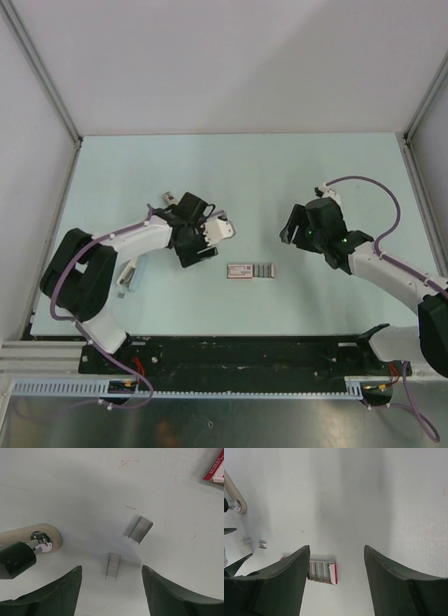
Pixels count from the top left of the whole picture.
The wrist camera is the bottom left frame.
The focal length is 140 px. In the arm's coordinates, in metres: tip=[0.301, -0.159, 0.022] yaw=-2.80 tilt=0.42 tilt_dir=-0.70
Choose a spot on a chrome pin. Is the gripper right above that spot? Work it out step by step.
Chrome pin: pixel (34, 543)
Going straight down, the gripper lands at: (113, 545)
Gap right in the picture ≈ -0.078 m
Gap up in the picture ≈ 0.011 m
Picture right, in the arm's axes = (cos(yaw), sin(yaw)) = (cos(-2.80), sin(-2.80)) = (-0.942, -0.335)
Picture up, in the arm's axes = (-sin(yaw), cos(yaw)) = (0.335, -0.942)
Move = gap right * picture right + gap up * picture up = -0.078 * (-0.942, -0.335) + 0.011 * (0.335, -0.942) = (0.077, 0.016) m
New position = tip + move = (0.301, -0.159) + (0.077, 0.016) = (0.378, -0.143) m
Distance to move = sqrt(0.077^2 + 0.016^2) = 0.079 m
Lined up (within 0.02 m)? 0.079 >= 0.02, so no
